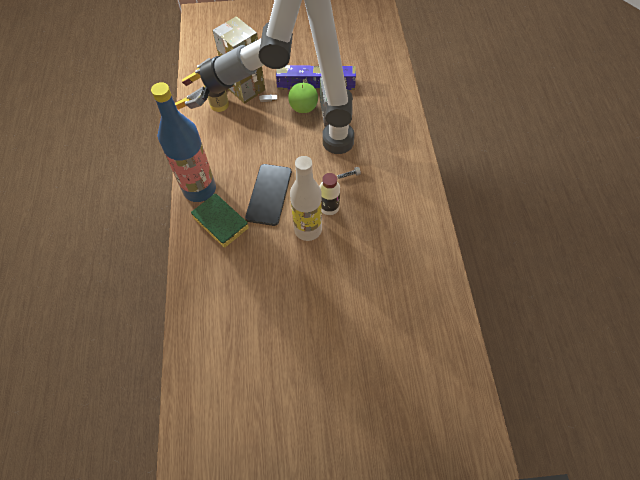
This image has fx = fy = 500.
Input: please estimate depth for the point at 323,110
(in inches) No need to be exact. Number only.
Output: 46
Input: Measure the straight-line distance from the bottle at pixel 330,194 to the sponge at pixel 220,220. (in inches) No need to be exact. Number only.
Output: 9
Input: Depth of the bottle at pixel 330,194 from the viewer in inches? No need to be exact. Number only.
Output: 40
